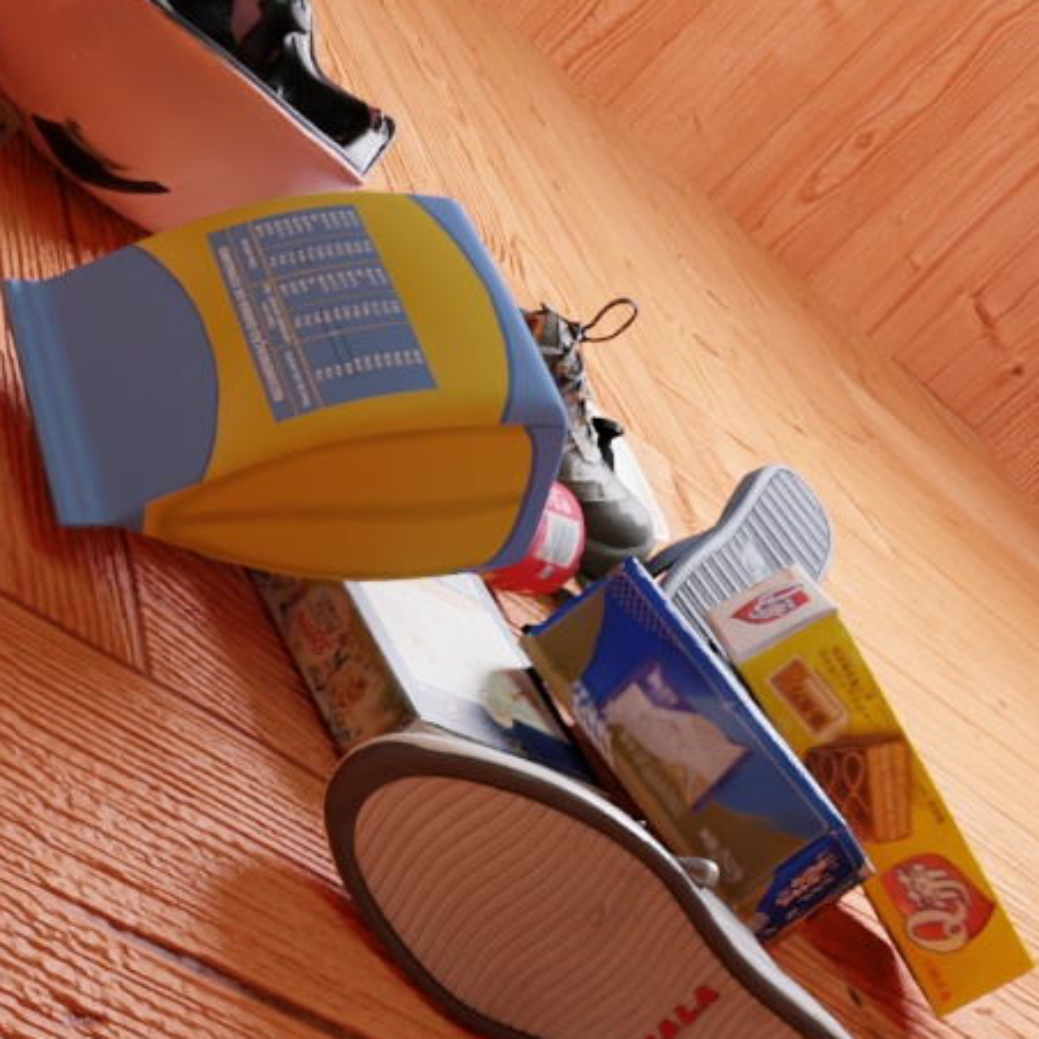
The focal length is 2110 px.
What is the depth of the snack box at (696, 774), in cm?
100.6
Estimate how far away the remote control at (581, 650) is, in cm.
113.8
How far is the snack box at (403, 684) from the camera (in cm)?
93.8
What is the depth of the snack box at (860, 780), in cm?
114.9
